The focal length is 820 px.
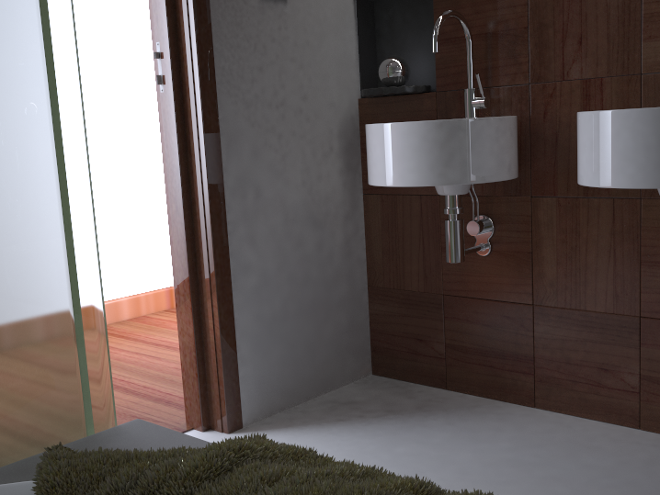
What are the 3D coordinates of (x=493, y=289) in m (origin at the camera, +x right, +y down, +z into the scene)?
(0.49, 0.13, 2.47)

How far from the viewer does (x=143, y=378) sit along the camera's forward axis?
295 centimetres

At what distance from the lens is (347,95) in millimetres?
2674

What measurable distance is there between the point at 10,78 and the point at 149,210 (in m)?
3.00

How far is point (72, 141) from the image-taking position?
1.13m

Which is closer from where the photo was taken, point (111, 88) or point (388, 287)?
point (388, 287)

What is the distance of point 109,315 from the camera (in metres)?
3.85

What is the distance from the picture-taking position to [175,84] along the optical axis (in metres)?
2.25

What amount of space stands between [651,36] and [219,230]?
1.24 meters

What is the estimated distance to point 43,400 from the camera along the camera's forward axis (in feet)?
3.67

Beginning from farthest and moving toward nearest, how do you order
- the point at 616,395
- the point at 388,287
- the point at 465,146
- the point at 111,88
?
the point at 111,88, the point at 388,287, the point at 616,395, the point at 465,146

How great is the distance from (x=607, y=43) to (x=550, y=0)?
21 centimetres

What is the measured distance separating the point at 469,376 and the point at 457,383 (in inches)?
2.2

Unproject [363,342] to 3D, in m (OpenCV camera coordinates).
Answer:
(0.12, 0.33, 2.81)

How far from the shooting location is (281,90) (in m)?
2.45

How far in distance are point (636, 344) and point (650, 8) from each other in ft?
2.86

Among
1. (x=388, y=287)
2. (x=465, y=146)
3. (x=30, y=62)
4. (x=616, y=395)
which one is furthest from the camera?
(x=388, y=287)

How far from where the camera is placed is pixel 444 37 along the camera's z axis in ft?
8.06

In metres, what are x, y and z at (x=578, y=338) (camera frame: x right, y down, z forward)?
(0.70, 0.26, 2.30)

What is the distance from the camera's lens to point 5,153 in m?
1.06

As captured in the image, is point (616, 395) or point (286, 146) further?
point (286, 146)

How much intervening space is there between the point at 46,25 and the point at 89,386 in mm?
503

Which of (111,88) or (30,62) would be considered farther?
(111,88)
